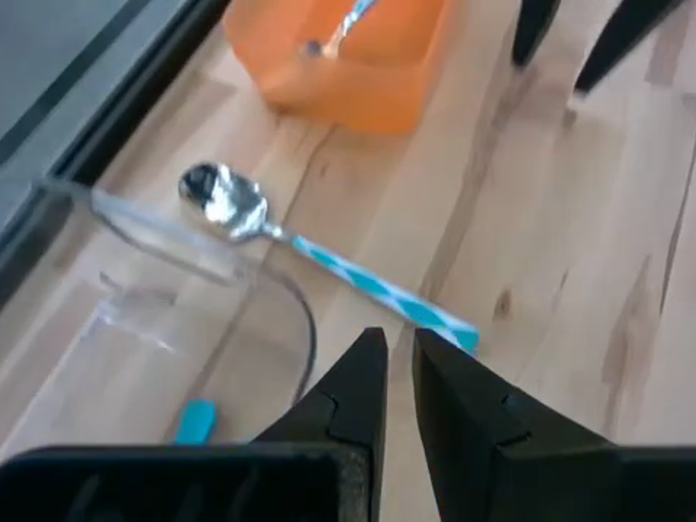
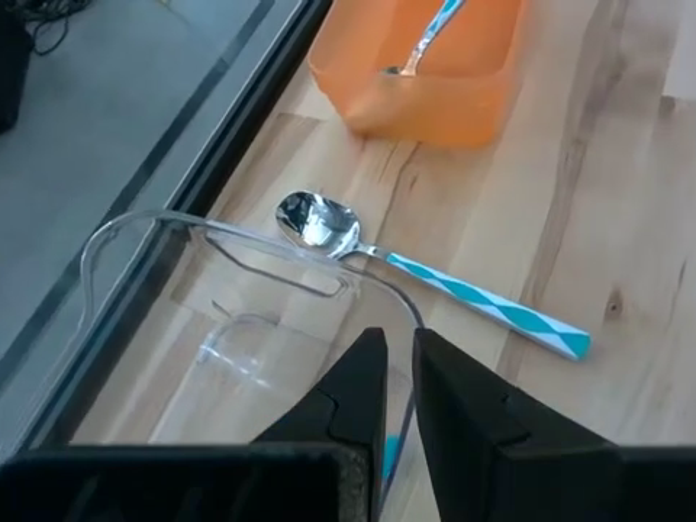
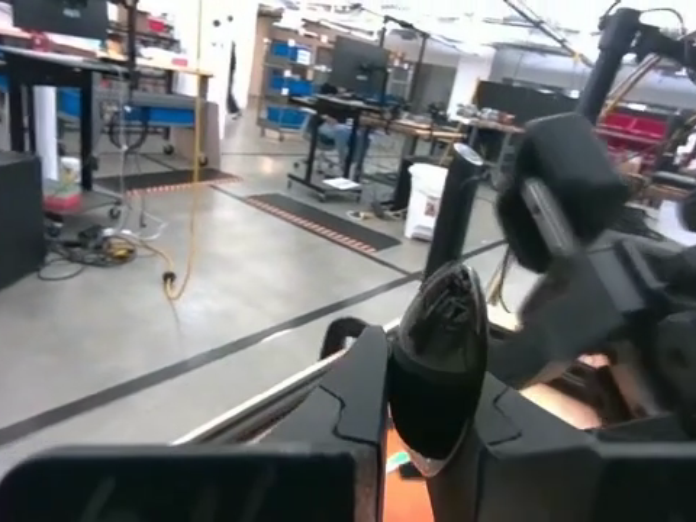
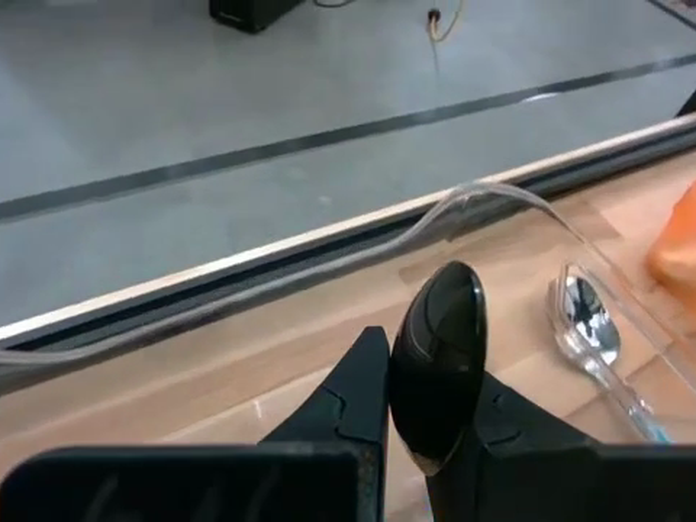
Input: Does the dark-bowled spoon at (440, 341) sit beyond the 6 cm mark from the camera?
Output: Yes.
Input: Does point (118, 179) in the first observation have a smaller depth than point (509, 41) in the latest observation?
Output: Yes.
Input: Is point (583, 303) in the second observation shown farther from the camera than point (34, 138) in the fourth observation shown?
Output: No.
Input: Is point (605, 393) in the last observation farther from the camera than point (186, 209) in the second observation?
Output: No.
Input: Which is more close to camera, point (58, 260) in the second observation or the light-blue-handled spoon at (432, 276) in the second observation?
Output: The light-blue-handled spoon at (432, 276) in the second observation.
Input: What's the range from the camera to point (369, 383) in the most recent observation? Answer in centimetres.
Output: Approximately 7.5 cm.
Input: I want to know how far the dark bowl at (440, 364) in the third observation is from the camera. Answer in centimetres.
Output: Approximately 8.0 cm.
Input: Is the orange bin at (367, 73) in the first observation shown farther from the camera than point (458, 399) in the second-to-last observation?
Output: Yes.
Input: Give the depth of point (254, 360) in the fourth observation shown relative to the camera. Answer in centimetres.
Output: Approximately 26.0 cm.
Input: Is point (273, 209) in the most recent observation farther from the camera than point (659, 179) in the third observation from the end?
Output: Yes.
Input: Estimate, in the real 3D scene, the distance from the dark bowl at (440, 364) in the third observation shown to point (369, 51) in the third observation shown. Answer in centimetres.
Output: Approximately 451.9 cm.
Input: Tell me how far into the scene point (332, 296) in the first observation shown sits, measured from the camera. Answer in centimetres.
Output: Approximately 27.8 cm.
